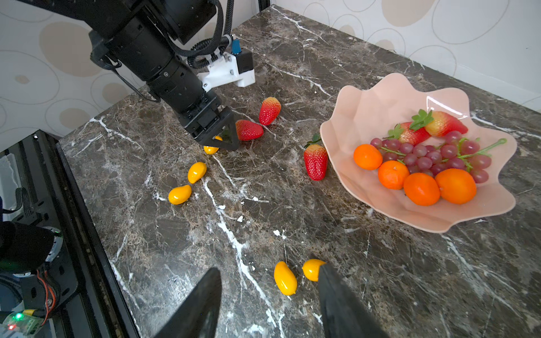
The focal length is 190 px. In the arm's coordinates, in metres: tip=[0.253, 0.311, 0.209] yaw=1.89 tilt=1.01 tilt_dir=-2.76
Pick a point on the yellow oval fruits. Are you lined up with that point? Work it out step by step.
Yellow oval fruits: pixel (285, 278)
Spot straight below the gripper: (282, 283)
Error right in the picture ≈ 0.003 m
Error up in the picture ≈ 0.005 m
Picture right, in the arm's axes = (cos(yaw), sin(yaw)) = (cos(1.89), sin(1.89)) = (-0.314, 0.949)
Picture up, in the arm's axes = (-sin(yaw), cos(yaw)) = (-0.949, -0.314)
Move = error right × picture right + error up × picture up = 0.003 × (-0.314, 0.949) + 0.005 × (-0.949, -0.314) = (-0.006, 0.001) m
Target = tip + move = (0.253, 0.311) + (-0.006, 0.001) = (0.247, 0.312) m
Length of the move = √((-0.006)² + 0.001²) = 0.006 m
Lined up (within 0.02 m)? 0.006 < 0.02, so yes
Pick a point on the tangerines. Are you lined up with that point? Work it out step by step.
Tangerines: pixel (421, 188)
Spot straight below the gripper: (282, 283)
Error right in the picture ≈ 0.190 m
Error up in the picture ≈ 0.100 m
Picture right, in the arm's axes = (cos(yaw), sin(yaw)) = (cos(1.89), sin(1.89)) = (-0.314, 0.949)
Picture up, in the arm's axes = (-sin(yaw), cos(yaw)) = (-0.949, -0.314)
Move = error right × picture right + error up × picture up = 0.190 × (-0.314, 0.949) + 0.100 × (-0.949, -0.314) = (-0.155, 0.149) m
Target = tip + move = (0.253, 0.311) + (-0.155, 0.149) = (0.098, 0.460) m
Length of the move = √((-0.155)² + 0.149²) = 0.215 m
Lined up (within 0.02 m)? 0.215 ≥ 0.02, so no
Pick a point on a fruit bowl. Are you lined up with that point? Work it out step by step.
Fruit bowl: pixel (377, 99)
Spot straight below the gripper: (282, 283)
Error right in the picture ≈ 0.185 m
Error up in the picture ≈ 0.269 m
Picture right, in the arm's axes = (cos(yaw), sin(yaw)) = (cos(1.89), sin(1.89)) = (-0.314, 0.949)
Picture up, in the arm's axes = (-sin(yaw), cos(yaw)) = (-0.949, -0.314)
Move = error right × picture right + error up × picture up = 0.185 × (-0.314, 0.949) + 0.269 × (-0.949, -0.314) = (-0.313, 0.091) m
Target = tip + move = (0.253, 0.311) + (-0.313, 0.091) = (-0.060, 0.402) m
Length of the move = √((-0.313)² + 0.091²) = 0.326 m
Lined up (within 0.02 m)? 0.326 ≥ 0.02, so no
